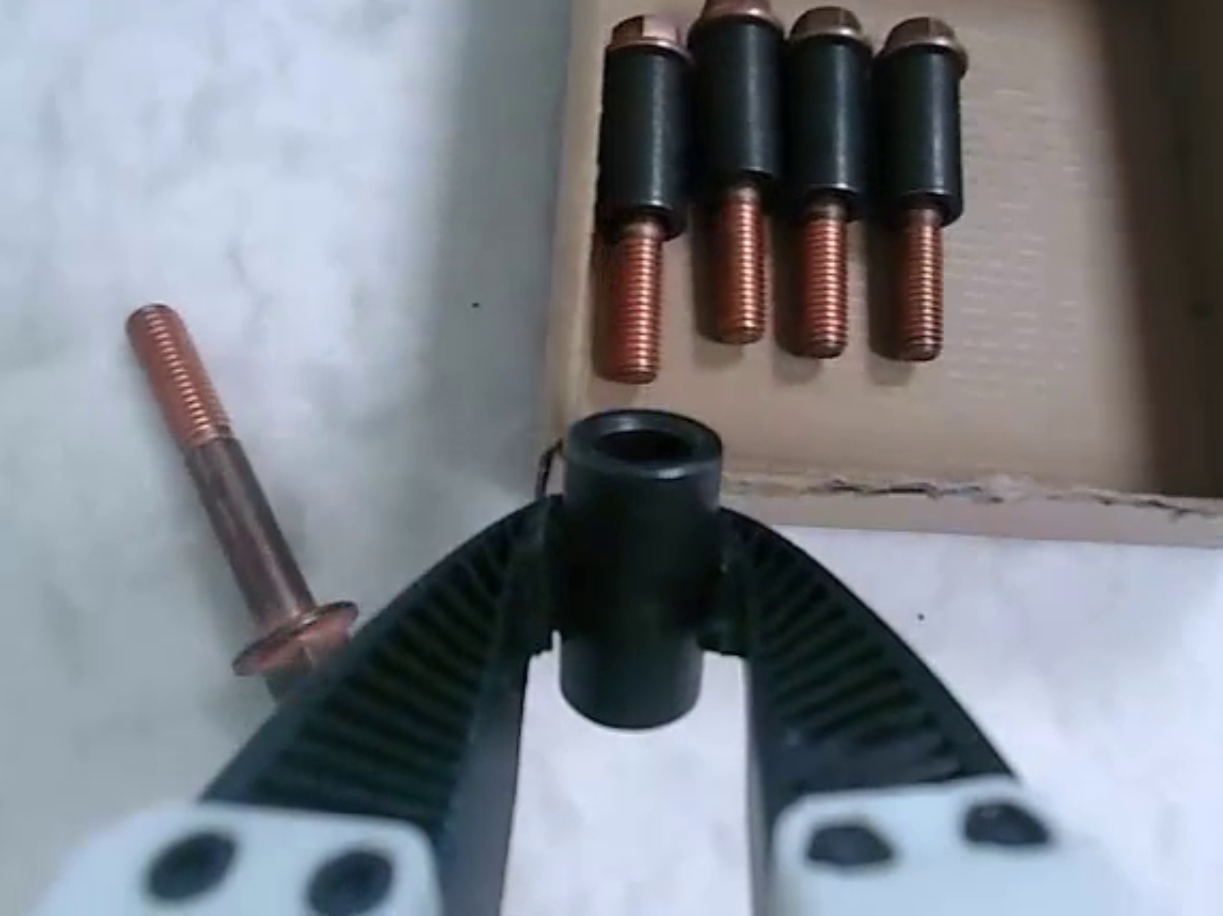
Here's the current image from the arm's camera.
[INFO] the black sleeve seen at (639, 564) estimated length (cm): 4.3
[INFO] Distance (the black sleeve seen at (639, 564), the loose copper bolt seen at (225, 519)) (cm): 9.1
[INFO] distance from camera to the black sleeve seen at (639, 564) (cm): 12.0
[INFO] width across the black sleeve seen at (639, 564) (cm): 2.3
